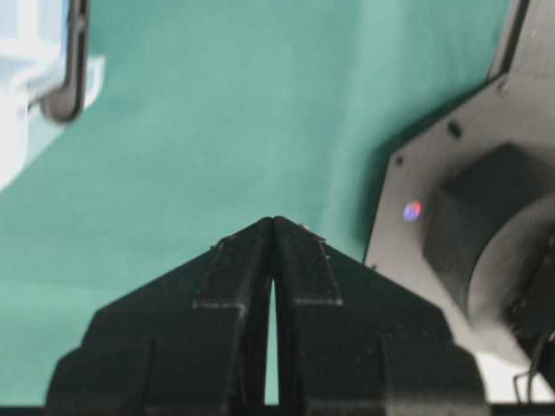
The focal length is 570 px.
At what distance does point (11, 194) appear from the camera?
395 mm

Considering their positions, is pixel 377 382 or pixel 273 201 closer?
pixel 377 382

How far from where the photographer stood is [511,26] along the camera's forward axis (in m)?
0.370

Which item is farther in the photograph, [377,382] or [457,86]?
[457,86]

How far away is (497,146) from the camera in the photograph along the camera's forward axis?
0.370m

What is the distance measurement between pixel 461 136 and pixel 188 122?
177 mm

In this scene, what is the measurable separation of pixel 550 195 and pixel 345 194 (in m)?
0.138

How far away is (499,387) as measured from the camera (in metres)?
0.466

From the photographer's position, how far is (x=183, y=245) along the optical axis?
41.6 centimetres

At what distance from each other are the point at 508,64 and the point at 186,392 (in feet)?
1.187

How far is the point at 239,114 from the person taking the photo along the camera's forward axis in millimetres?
383

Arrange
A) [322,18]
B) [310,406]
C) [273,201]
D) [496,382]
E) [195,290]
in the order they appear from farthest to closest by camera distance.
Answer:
[496,382] → [273,201] → [322,18] → [195,290] → [310,406]

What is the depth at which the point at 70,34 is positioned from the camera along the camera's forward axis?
0.248 metres

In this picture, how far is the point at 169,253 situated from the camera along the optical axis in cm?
41.8

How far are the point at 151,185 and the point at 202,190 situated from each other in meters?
0.035

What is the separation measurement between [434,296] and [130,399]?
1.204 feet

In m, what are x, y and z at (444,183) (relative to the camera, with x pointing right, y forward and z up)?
(0.111, 0.380, 0.016)

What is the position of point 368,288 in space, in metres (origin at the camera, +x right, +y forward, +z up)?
(0.016, 0.099, -0.014)

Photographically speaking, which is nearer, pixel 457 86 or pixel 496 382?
pixel 457 86

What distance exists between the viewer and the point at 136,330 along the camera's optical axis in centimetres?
8.3

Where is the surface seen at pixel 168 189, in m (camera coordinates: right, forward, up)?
(-0.076, 0.400, 0.013)

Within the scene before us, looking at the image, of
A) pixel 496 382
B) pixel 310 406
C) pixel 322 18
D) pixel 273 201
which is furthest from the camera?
pixel 496 382

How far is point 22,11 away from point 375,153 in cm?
25.8
